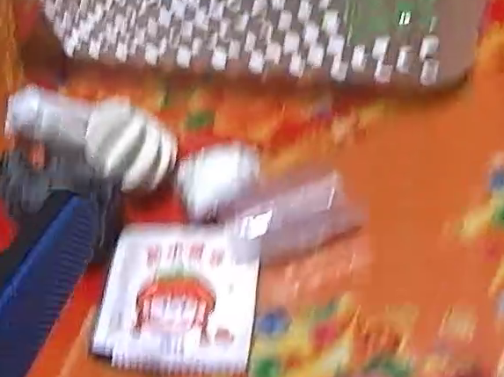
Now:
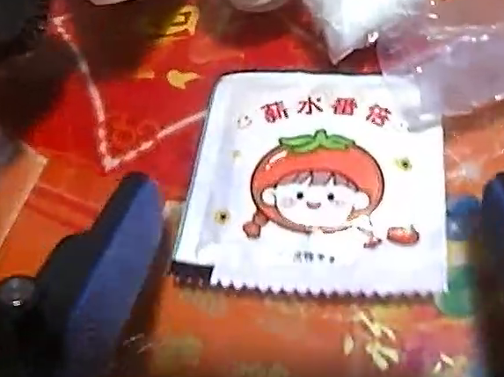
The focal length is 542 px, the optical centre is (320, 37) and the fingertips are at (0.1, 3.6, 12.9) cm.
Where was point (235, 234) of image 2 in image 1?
[125, 334]
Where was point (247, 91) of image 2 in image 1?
[138, 241]
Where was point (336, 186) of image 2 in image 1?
[187, 302]
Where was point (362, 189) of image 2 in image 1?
[202, 304]
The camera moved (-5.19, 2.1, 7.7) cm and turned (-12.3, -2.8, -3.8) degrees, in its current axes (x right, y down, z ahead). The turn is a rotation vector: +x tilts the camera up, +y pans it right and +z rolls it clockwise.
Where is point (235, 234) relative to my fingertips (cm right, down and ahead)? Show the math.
Same point in image 1: (125, 334)
Lens distortion: too large to triangulate
Depth ≈ 12.5 cm
Right of the camera ≈ -2.1 cm
Down from the camera ≈ 4.8 cm
From the fingertips = (right, down, depth) - fingertips = (-2.1, 4.8, 12.5) - (0.1, 3.6, 12.9) = (-2.2, 1.2, -0.4) cm
Between the fingers? maybe
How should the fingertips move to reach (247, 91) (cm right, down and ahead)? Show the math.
Same point in image 1: (138, 241)
Lens distortion: too large to triangulate
Depth ≈ 15.5 cm
Right of the camera = (x - centre x) * depth / focal length = (247 - 320) * 15.5 / 542 = -2.1 cm
Down from the camera = (y - centre y) * depth / focal length = (91 - 37) * 15.5 / 542 = 1.5 cm
From the fingertips = (right, down, depth) - fingertips = (-2.1, 1.5, 15.5) - (0.1, 3.6, 12.9) = (-2.2, -2.1, 2.6) cm
Between the fingers? no
